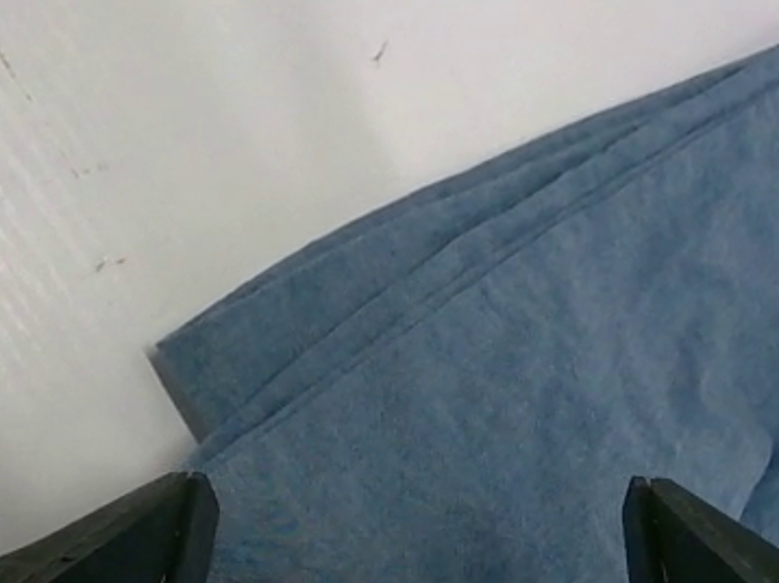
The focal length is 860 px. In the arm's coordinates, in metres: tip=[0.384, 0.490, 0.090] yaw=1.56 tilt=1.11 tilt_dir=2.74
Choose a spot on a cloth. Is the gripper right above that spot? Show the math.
Cloth: at (706, 288)
Going straight down, the gripper lands at: (328, 491)
Offset right in the picture ≈ 0.151 m
Offset up in the picture ≈ 0.066 m
Picture right, in the arm's axes = (cos(yaw), sin(yaw)) = (cos(1.56), sin(1.56)) = (0.011, 1.000)
Picture up, in the arm's axes = (-sin(yaw), cos(yaw)) = (-1.000, 0.011)
Move = offset right × picture right + offset up × picture up = 0.151 × (0.011, 1.000) + 0.066 × (-1.000, 0.011) = (-0.064, 0.152) m
Goal = tip + move = (0.384, 0.490) + (-0.064, 0.152) = (0.320, 0.642) m
Distance to move = √((-0.064)² + 0.152²) = 0.165 m
Lined up (within 0.02 m)? 0.165 ≥ 0.02, so no
